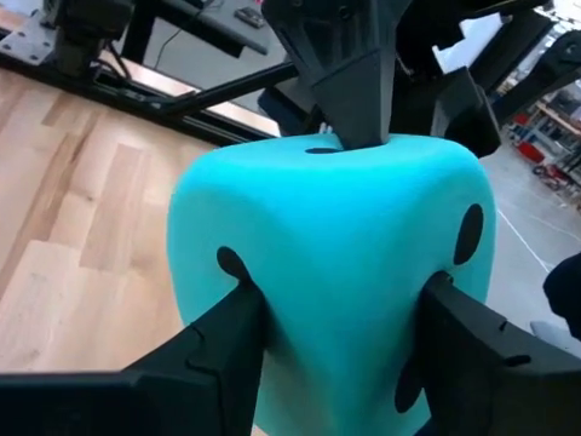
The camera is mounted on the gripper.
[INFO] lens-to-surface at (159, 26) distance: 92.2 cm
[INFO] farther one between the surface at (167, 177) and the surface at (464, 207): the surface at (167, 177)
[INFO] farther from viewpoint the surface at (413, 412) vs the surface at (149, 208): the surface at (149, 208)
